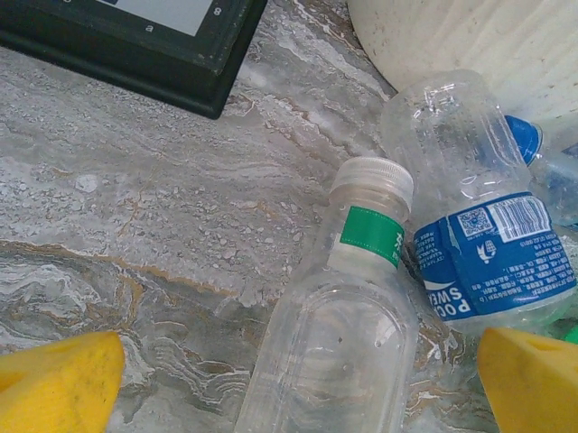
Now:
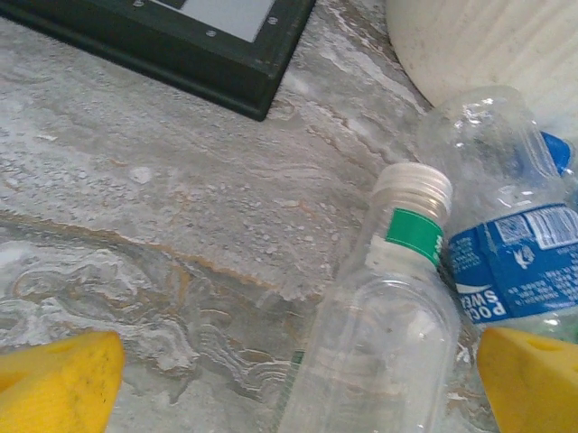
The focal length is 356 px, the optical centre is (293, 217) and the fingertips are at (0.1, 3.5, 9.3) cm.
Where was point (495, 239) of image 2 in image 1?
[457, 234]
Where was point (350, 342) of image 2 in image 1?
[311, 346]
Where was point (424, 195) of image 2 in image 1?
[382, 191]
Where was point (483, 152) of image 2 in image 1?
[444, 141]
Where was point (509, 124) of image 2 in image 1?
[470, 111]
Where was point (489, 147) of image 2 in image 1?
[450, 136]
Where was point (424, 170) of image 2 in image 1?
[381, 164]
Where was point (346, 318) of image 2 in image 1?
[304, 322]
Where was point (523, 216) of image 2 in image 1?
[485, 209]
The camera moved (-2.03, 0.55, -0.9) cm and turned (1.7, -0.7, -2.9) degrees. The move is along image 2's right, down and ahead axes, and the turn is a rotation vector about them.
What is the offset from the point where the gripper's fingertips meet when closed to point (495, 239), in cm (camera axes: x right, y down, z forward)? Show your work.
In image 1: (457, 234)
Lens distortion: small
Corrected for the turn = (457, 234) rotated by (-1.7, 0.7, 2.9) degrees = (461, 253)
Parallax in x = 461 - 495 = -34 px
Pixels from centre = 461 - 293 = 168 px
Depth = (focal length × move right - pixels from centre × move ahead) / parallax = (356 × (-2.03) - 168 × (-0.9)) / (-34) = (-722.68 - (-151.2)) / (-34) = -571.48 / (-34) = 16.8 cm
Right of the camera = (x - centre x) × depth / focal length = (495 - 293) × 16.8 / 356 = 9.5 cm
Down from the camera = (y - centre y) × depth / focal length = (239 - 217) × 16.8 / 356 = 1.0 cm
Offset = (right, down, depth) - fingertips = (9.5, 1.0, 16.8) - (0.1, 3.5, 9.3) = (9.4, -2.5, 7.5) cm
Would the fingertips close on that exact spot? no
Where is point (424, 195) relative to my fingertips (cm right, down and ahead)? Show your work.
In image 1: (382, 191)
Lens distortion: small
Corrected for the turn = (382, 191) rotated by (-1.7, 0.7, 2.9) degrees = (387, 206)
Parallax in x = 387 - 424 = -37 px
Pixels from centre = 387 - 293 = 94 px
Depth = (focal length × move right - pixels from centre × move ahead) / parallax = (356 × (-2.03) - 94 × (-0.9)) / (-37) = (-722.68 - (-84.6)) / (-37) = -638.08 / (-37) = 17.2 cm
Right of the camera = (x - centre x) × depth / focal length = (424 - 293) × 17.2 / 356 = 6.3 cm
Down from the camera = (y - centre y) × depth / focal length = (195 - 217) × 17.2 / 356 = -1.1 cm
Offset = (right, down, depth) - fingertips = (6.3, -1.1, 17.2) - (0.1, 3.5, 9.3) = (6.2, -4.6, 7.9) cm
Would the fingertips close on that exact spot? no
